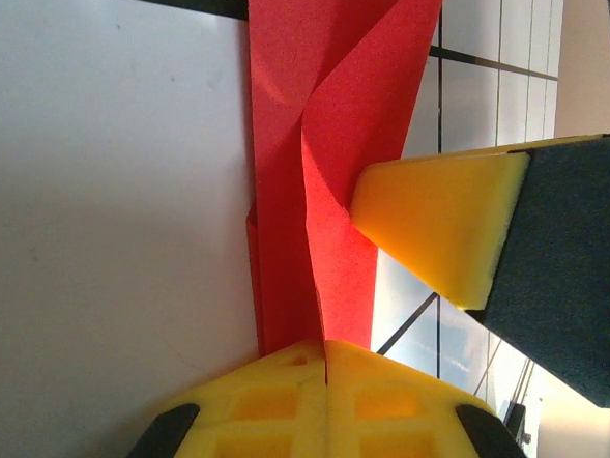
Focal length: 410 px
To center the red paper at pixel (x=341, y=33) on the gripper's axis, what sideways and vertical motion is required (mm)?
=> right: 5 millimeters, up: 67 millimeters
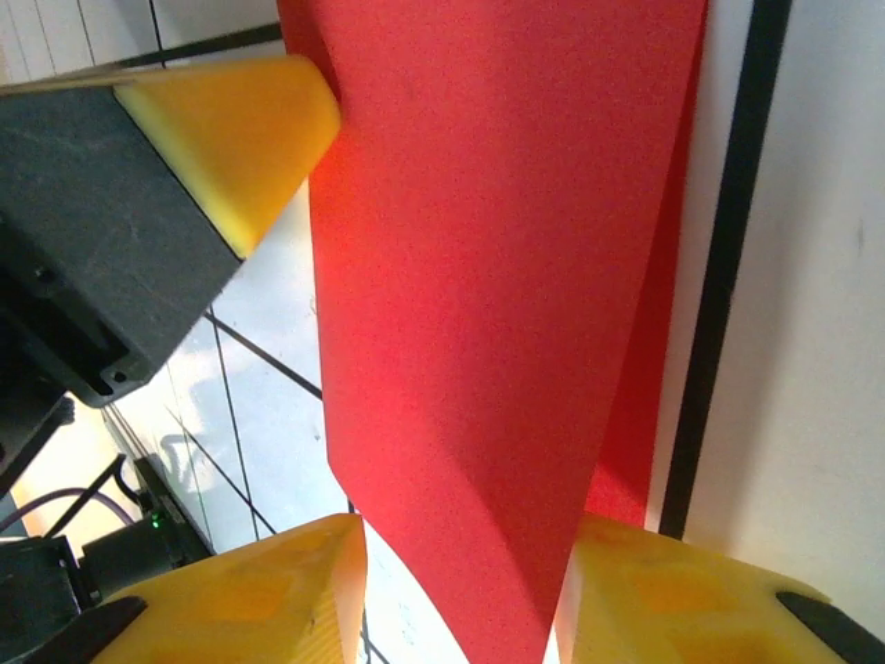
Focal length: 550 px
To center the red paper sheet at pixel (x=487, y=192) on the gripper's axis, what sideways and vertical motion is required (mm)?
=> right: 6 millimeters, up: 53 millimeters
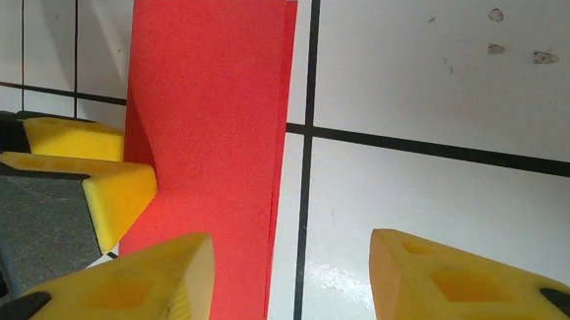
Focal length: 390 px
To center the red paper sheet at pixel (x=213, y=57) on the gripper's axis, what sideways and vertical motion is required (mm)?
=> left: 33 millimeters, up: 15 millimeters
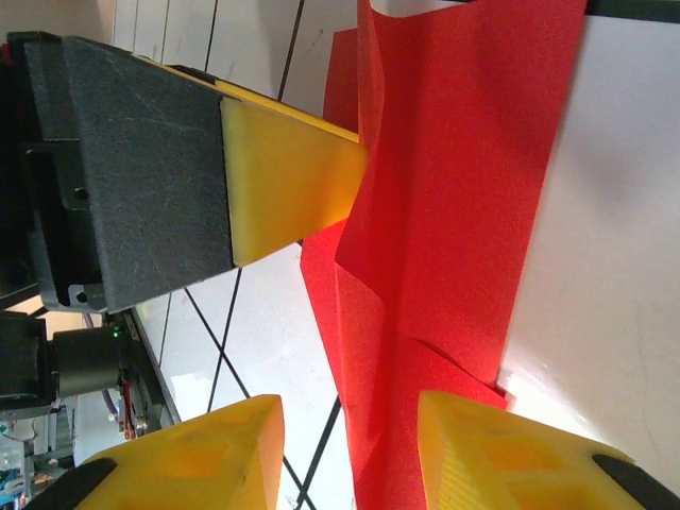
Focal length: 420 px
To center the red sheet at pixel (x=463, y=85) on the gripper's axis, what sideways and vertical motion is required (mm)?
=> right: 33 millimeters, up: 64 millimeters
